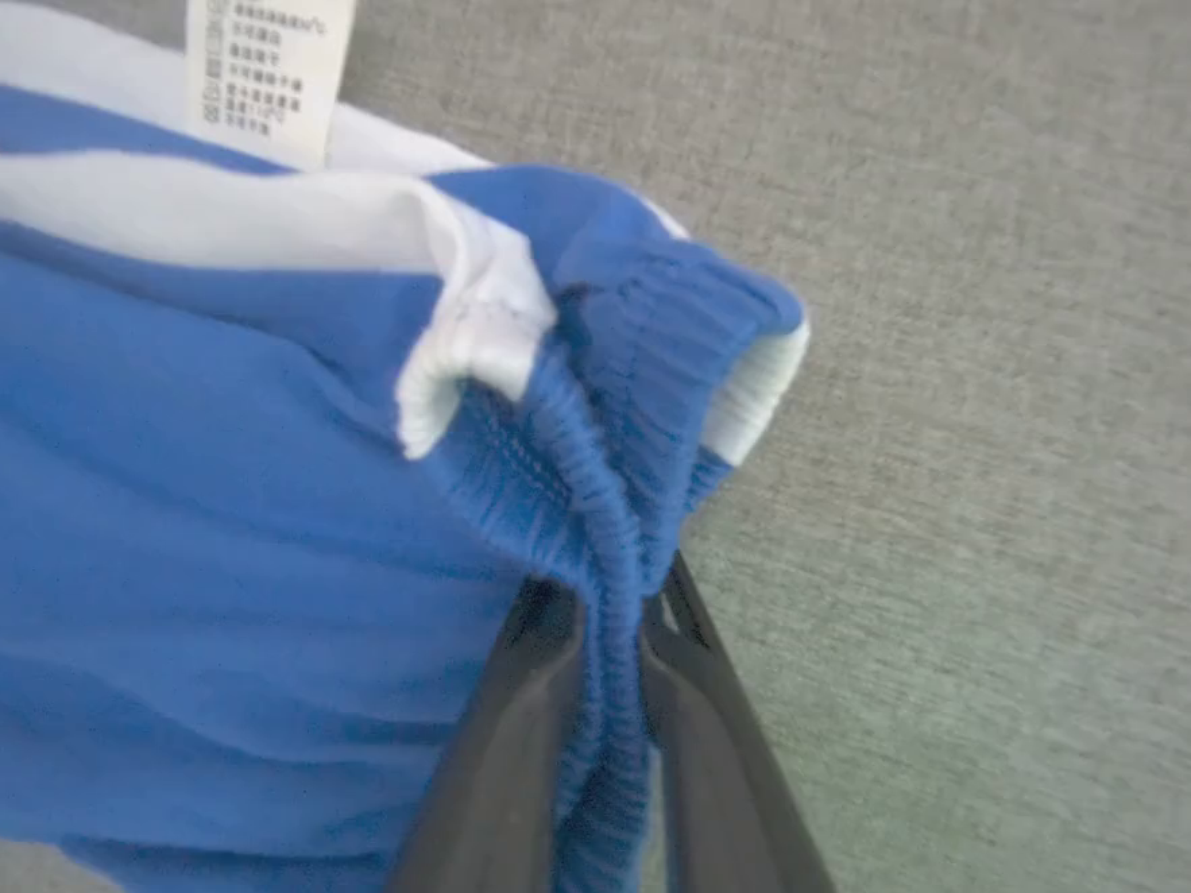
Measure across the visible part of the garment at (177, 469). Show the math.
Actual span ≈ 12.0 cm
Opposite edges: (68, 853), (266, 162)
Apparent span = √((266 − 68)² + (853 − 162)²) = 719 px
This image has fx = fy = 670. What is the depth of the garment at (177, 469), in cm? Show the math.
Distance = focal length × actual span ÷ apparent span = 670 × 12.0 ÷ 719 = 11.2 cm
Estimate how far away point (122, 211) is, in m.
0.105
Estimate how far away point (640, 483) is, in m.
0.084
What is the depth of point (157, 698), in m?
0.106
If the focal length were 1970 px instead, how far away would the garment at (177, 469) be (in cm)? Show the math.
Distance = focal length × actual span ÷ apparent span = 1970 × 12.0 ÷ 719 = 32.9 cm
